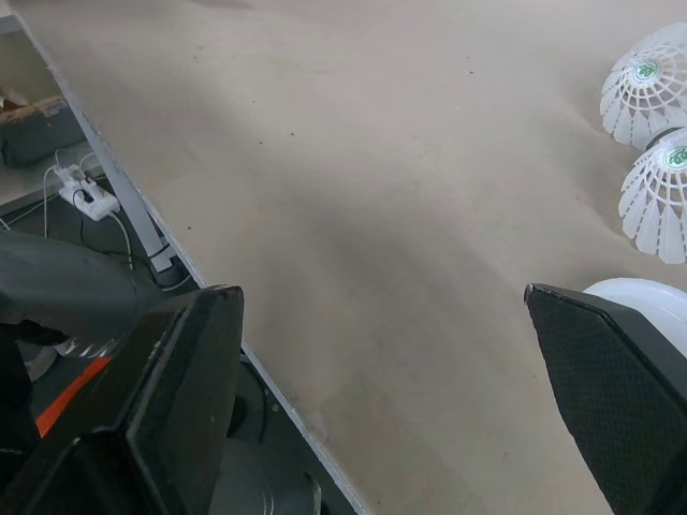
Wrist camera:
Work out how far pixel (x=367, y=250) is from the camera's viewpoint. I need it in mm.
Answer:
169 mm or so.
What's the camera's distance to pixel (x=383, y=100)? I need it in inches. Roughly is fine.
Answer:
9 in or so.
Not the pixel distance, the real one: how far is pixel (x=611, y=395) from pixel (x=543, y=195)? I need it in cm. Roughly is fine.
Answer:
Estimated: 14 cm.
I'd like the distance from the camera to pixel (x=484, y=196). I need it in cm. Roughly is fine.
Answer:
That's 19 cm.
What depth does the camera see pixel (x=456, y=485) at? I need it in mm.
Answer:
Roughly 116 mm from the viewpoint.
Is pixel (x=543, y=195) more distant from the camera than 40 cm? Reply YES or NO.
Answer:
NO
